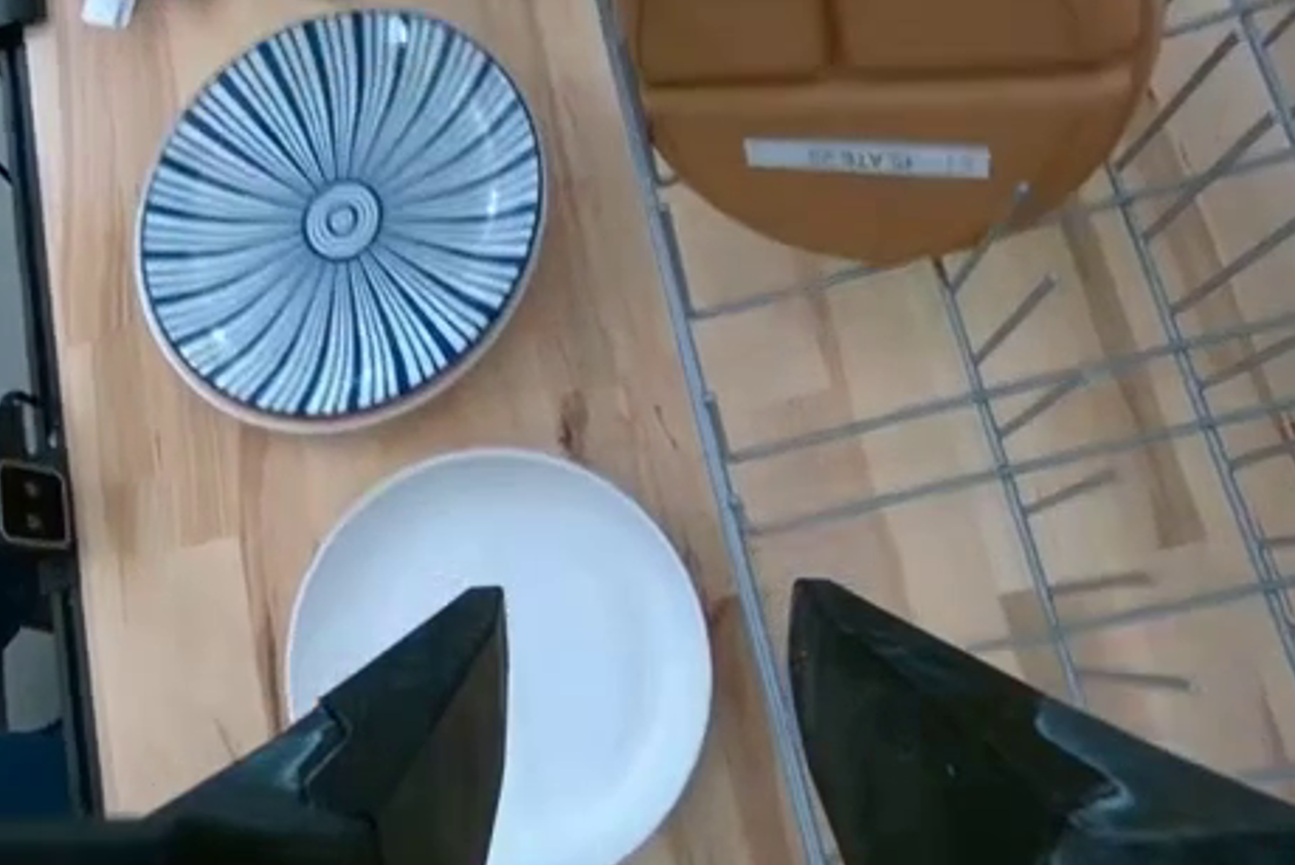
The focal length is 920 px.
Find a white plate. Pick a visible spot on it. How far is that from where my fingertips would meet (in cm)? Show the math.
Where the fingertips would meet: at (651, 639), depth ≈ 10.9 cm
White plate: at (508, 519), depth ≈ 43.7 cm
Forward = object depth - fingertip depth = 43.7 - 10.9 = 32.8 cm
Right of the fingertips ≈ -3.7 cm
Down from the fingertips ≈ -0.1 cm
Total distance = √(forward² + right² + down²) = √(32.8² + (-3.7)² + (-0.1)²) = 33.0 cm
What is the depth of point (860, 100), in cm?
30.4
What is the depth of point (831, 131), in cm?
31.6
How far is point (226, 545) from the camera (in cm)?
47.7
